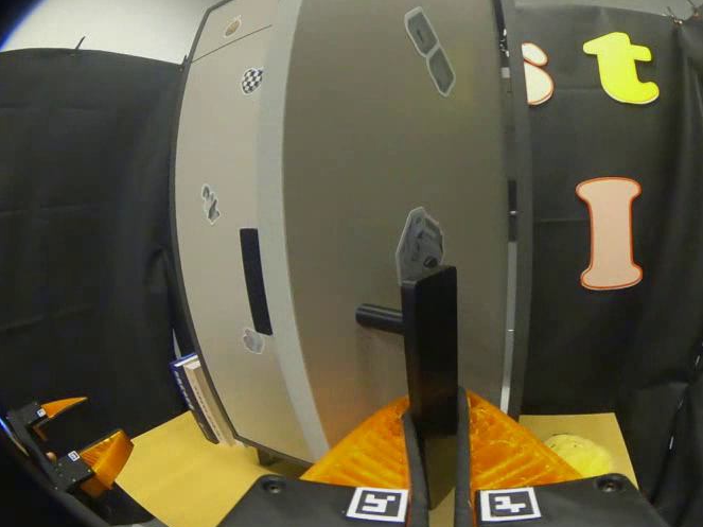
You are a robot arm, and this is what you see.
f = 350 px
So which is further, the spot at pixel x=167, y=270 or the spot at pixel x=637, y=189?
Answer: the spot at pixel x=167, y=270
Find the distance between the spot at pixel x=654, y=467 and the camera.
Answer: ~0.145 metres
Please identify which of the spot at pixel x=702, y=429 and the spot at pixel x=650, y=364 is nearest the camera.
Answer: the spot at pixel x=702, y=429
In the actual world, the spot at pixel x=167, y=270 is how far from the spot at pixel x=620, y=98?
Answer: ~0.582 metres
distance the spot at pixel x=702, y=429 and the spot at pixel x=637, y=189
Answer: ~0.214 metres
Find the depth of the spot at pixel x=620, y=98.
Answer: ~0.166 metres
